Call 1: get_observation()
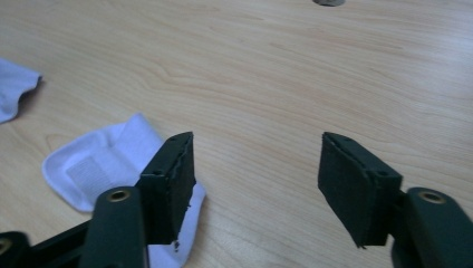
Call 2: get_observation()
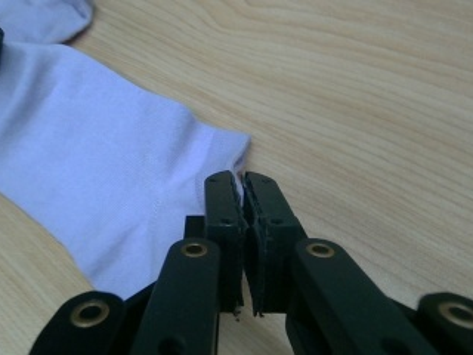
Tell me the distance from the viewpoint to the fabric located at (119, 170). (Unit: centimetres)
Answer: 13.6 centimeters.
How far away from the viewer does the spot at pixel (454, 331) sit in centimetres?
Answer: 5.5 centimeters.
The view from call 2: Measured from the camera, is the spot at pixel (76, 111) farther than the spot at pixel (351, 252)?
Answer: Yes.
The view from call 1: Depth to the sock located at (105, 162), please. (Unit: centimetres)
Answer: 16.2 centimeters.
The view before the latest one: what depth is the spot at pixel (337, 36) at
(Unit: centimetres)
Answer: 29.5 centimeters.
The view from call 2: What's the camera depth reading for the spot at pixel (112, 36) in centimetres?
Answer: 19.5 centimeters.
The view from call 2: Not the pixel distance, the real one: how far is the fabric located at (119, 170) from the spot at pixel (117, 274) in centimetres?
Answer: 4.7 centimeters.
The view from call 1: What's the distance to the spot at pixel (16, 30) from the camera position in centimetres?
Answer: 34.0 centimeters.
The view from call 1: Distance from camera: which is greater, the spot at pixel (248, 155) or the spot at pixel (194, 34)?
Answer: The spot at pixel (194, 34).
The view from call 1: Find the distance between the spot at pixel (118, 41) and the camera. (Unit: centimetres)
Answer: 31.0 centimeters.
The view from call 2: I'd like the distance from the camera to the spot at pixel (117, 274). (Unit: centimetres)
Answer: 10.8 centimeters.
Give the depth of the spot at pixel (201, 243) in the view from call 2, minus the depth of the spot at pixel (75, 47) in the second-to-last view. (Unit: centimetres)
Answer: -23.4 centimeters.
